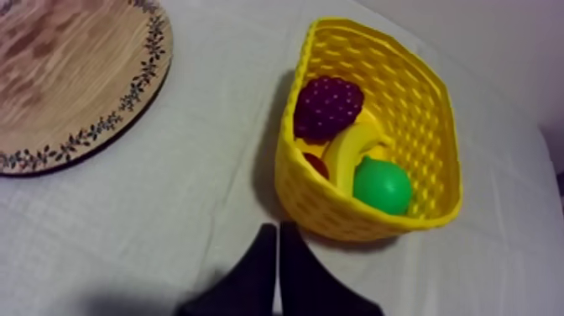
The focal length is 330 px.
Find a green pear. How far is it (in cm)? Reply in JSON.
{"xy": [383, 185], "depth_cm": 30.3}
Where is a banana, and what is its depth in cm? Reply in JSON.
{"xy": [356, 149], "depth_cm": 33.7}
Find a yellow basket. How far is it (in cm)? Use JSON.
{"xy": [423, 101], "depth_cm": 36.6}
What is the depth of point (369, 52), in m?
0.359
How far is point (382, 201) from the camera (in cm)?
30.0
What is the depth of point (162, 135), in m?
0.303
